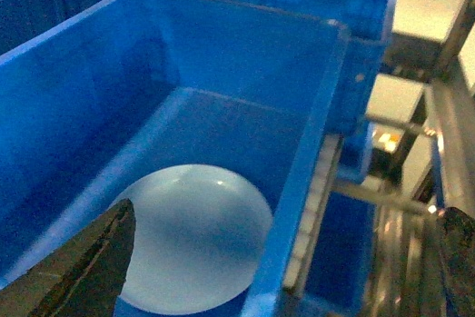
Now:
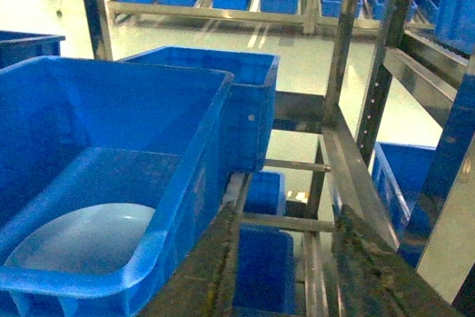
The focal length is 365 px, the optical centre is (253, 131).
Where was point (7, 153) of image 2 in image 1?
[102, 93]
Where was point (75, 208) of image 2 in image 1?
[165, 160]
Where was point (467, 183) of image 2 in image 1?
out of view
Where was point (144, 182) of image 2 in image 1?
[234, 137]
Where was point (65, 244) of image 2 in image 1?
[156, 204]
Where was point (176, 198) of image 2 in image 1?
[287, 238]
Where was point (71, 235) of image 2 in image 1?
[161, 194]
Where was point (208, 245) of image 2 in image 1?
on the gripper
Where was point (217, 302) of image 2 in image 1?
on the gripper
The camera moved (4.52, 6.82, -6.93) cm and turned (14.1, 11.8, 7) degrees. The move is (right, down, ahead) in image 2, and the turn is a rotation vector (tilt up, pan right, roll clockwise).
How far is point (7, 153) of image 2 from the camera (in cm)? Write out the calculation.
In image 1: (102, 93)
Lens distortion: small
Without the rotation = (102, 93) rotated by (-14.1, -11.8, -7) degrees = (3, 211)
Shift in y = 211 − 153 = 58 px
Pixels from centre = 211 − 131 = 80 px
Depth = (focal length × move down − pixels from centre × move ahead) ÷ shift = (365 × 6.82 − 80 × (-6.93)) ÷ 58 = (2489.3 − (-554.4)) ÷ 58 = 3043.7 ÷ 58 = 52.5 cm
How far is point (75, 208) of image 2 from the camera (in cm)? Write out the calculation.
In image 1: (165, 160)
Lens distortion: small
Without the rotation = (165, 160) rotated by (-14.1, -11.8, -7) degrees = (83, 278)
Shift in y = 278 − 208 = 70 px
Pixels from centre = 278 − 131 = 147 px
Depth = (focal length × move down − pixels from centre × move ahead) ÷ shift = (365 × 6.82 − 147 × (-6.93)) ÷ 70 = (2489.3 − (-1018.71)) ÷ 70 = 3508.01 ÷ 70 = 50.1 cm
